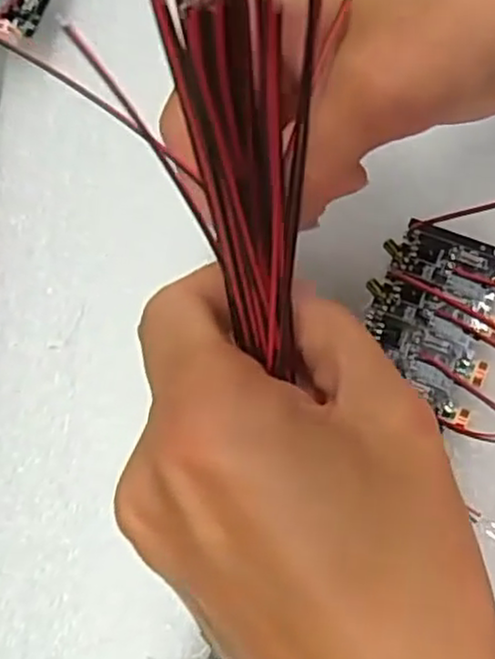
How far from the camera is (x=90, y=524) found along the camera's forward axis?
231 mm

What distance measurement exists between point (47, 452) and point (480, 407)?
0.445 feet

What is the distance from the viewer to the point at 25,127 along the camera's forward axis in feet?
0.904

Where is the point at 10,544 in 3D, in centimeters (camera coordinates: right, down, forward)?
(-6.6, 6.2, 23.3)

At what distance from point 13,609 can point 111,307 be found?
0.092 meters

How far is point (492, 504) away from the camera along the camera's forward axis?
0.205m

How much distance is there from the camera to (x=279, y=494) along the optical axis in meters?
0.122

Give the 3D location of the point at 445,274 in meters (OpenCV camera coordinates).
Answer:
(0.067, -0.018, 0.223)

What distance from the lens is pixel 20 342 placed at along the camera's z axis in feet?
0.823

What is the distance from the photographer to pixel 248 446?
122 mm

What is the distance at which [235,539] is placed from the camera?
0.125 meters

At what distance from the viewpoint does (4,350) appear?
25.2 cm

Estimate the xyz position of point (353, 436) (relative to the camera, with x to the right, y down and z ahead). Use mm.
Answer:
(21, 20, 133)

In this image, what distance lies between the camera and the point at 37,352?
0.249 metres
